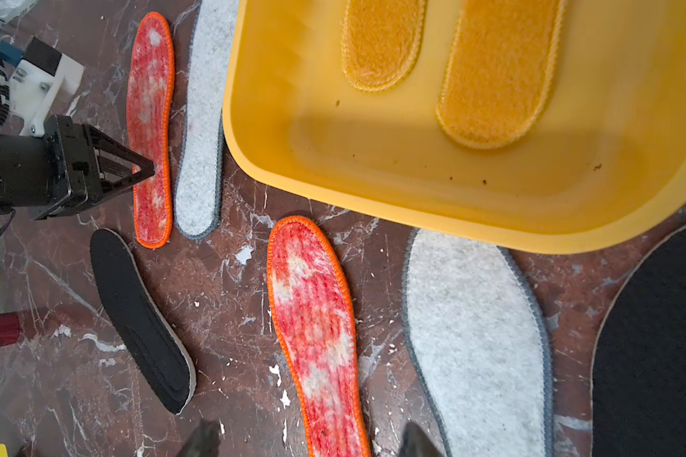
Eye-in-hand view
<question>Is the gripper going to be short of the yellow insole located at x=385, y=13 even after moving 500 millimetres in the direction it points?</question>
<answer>no</answer>
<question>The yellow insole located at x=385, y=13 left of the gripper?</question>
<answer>no</answer>
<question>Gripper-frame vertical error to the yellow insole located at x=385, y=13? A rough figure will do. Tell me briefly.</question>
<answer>Just 106 millimetres up.</answer>
